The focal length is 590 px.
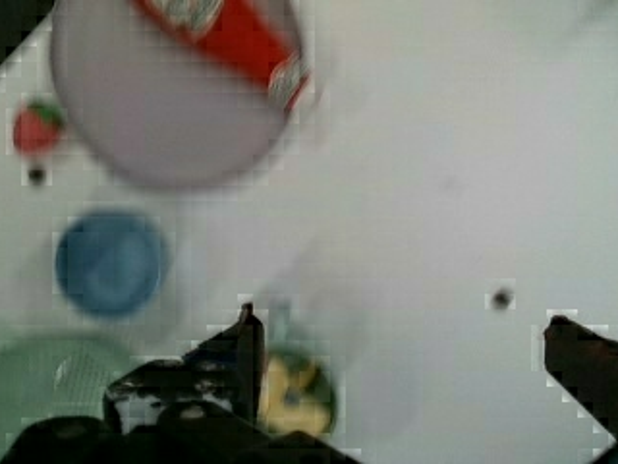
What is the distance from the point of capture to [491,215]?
0.605 metres

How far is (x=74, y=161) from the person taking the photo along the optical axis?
561 millimetres

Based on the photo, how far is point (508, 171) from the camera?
60.6cm

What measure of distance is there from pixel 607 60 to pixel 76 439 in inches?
25.65

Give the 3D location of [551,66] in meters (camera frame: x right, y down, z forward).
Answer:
(0.243, -0.166, 0.609)

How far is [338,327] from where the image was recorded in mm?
604

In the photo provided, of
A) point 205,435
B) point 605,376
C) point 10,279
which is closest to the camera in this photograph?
point 205,435

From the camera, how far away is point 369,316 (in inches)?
23.89

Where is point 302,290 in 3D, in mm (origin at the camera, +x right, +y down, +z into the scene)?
(-7, 60, 602)

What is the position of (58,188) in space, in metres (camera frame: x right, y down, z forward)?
(-0.239, -0.041, 0.560)

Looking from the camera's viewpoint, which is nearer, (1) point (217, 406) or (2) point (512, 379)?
(1) point (217, 406)

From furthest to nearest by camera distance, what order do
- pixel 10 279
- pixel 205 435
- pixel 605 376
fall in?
pixel 10 279 → pixel 605 376 → pixel 205 435

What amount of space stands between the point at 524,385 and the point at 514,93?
0.967 ft

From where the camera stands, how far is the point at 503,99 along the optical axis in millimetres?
608

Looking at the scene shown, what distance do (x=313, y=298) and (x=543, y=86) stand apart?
0.315 metres

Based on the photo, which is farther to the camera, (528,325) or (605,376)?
(528,325)

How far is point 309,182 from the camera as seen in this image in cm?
60.6

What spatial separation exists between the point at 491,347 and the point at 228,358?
1.761 feet

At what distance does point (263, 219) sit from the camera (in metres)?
0.603

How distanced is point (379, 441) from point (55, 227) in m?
0.378

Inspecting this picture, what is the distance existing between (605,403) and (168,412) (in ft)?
0.339

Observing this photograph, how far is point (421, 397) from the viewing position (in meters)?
0.608
